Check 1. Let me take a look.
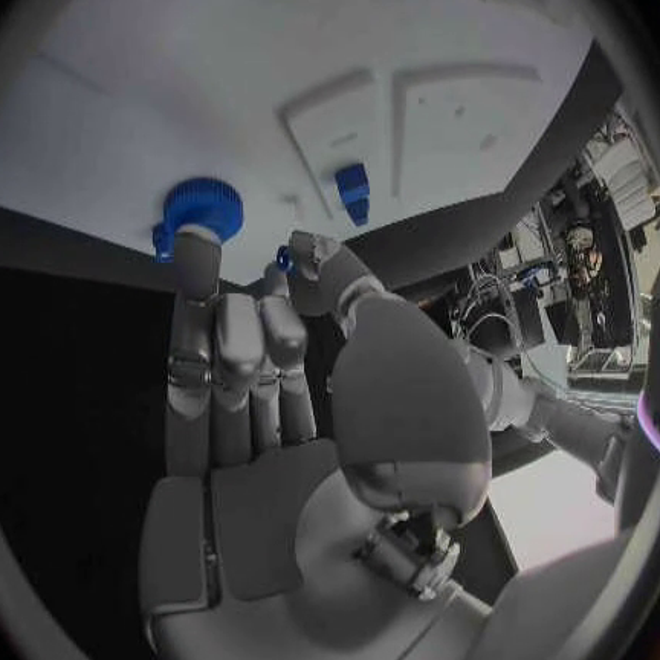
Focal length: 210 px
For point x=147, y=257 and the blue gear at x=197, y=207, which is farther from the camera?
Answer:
point x=147, y=257
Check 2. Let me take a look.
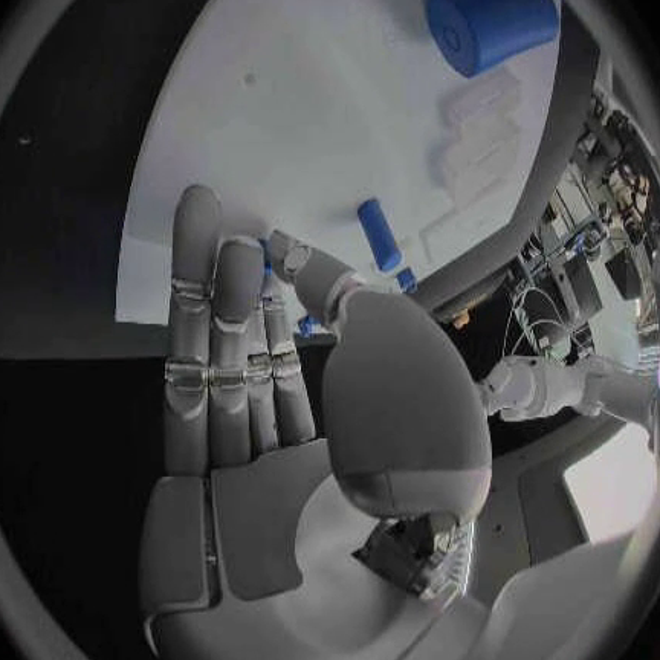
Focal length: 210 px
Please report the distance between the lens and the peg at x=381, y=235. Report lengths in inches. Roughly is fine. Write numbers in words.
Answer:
five inches
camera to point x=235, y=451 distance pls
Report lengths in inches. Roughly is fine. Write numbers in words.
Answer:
three inches
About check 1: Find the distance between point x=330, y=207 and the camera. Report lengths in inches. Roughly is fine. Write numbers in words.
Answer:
seven inches
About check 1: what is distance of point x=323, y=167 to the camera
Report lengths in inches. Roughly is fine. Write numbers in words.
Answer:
five inches
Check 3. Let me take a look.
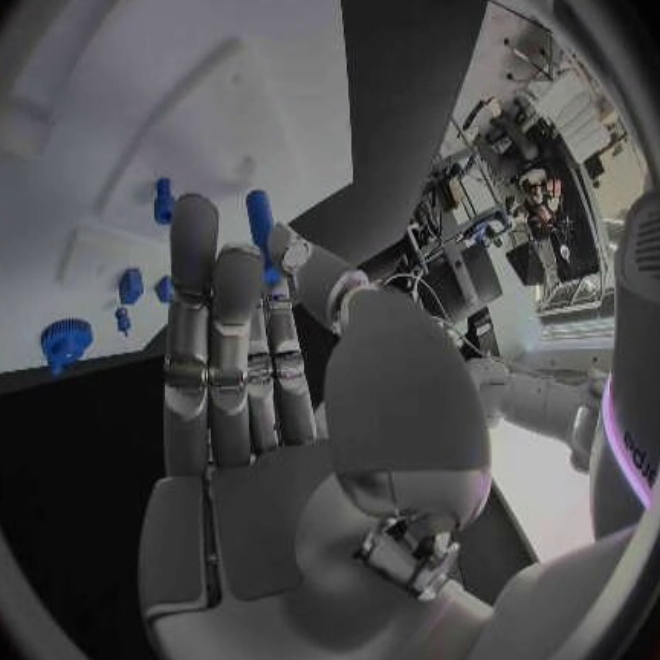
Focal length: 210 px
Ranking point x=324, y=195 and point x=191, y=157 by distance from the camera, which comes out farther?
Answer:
point x=324, y=195
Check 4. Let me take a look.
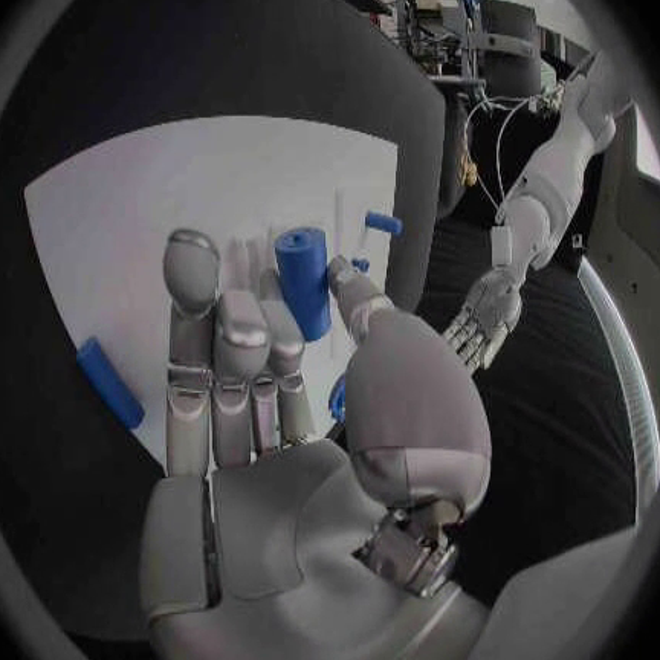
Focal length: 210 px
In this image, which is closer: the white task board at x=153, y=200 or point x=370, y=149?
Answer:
the white task board at x=153, y=200
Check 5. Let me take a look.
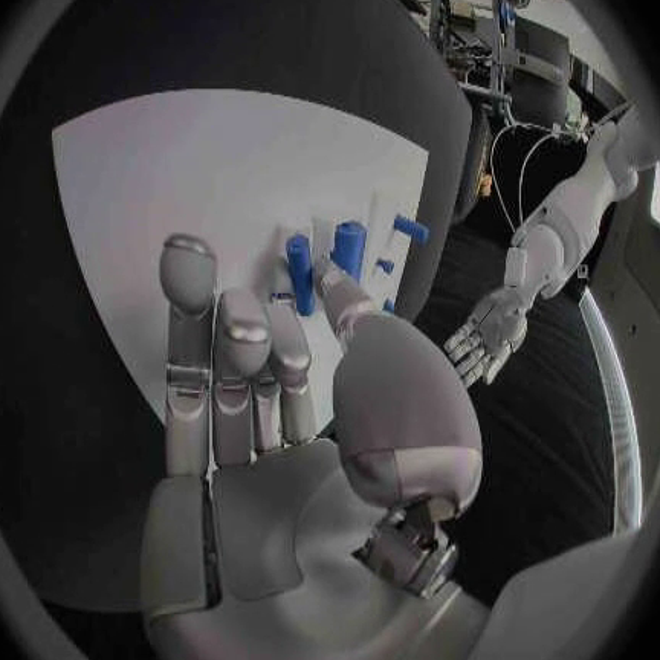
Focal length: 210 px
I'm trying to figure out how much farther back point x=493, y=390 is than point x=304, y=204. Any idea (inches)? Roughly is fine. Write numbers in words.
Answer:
twenty-nine inches
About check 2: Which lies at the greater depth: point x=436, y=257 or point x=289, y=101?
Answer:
point x=436, y=257
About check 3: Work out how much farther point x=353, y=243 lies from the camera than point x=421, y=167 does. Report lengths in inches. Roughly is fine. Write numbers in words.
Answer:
seven inches
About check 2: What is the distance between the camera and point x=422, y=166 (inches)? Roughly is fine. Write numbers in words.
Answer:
five inches
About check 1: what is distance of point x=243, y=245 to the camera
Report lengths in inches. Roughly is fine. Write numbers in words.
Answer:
eight inches
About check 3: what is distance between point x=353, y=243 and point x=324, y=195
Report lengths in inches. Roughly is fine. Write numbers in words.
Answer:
nine inches
